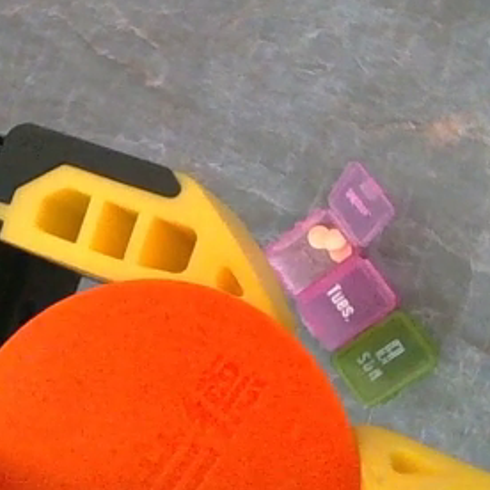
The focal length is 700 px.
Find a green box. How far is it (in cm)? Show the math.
Position in the image: (391, 355)
Edge pixels: (350, 385), (425, 332)
Span in pixels = √((425 − 350)² + (385 − 332)²) = 92 px
Real span ≈ 4.0 cm
Distance from the camera = focal length × real span ÷ span in pixels = 700 × 4.0 ÷ 92 = 30.4 cm
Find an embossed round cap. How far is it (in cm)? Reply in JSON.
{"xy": [153, 453], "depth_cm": 7.8}
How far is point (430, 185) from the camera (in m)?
0.32
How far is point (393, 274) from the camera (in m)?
0.32
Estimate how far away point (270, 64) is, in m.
0.36
